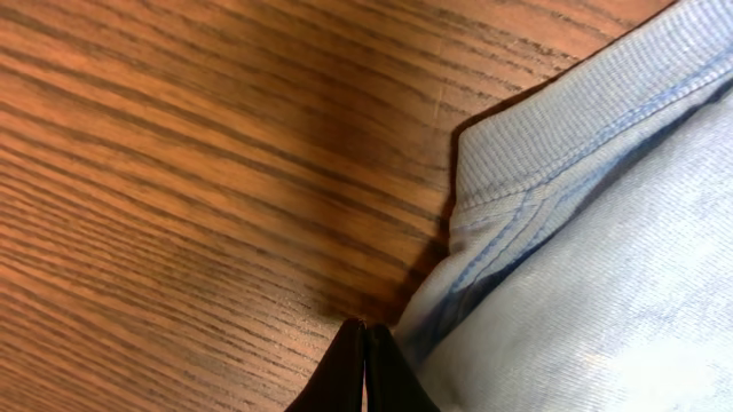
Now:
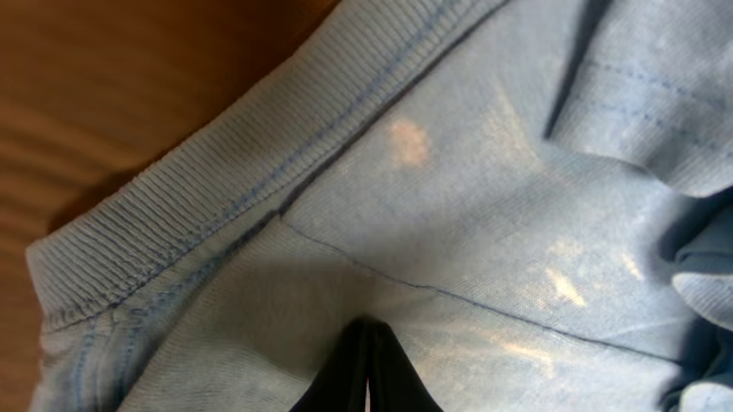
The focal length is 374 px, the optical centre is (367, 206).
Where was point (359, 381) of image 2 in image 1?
on the gripper
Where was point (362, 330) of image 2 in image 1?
on the gripper
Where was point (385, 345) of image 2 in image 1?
on the gripper
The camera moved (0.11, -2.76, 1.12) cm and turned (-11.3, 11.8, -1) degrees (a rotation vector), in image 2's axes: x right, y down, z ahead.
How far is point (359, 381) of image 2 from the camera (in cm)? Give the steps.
Same point in image 1: it moves with the camera, so can't triangulate
Estimated depth ≈ 6.7 cm
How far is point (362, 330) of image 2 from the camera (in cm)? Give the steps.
Same point in image 1: it moves with the camera, so can't triangulate
Estimated depth ≈ 8.5 cm
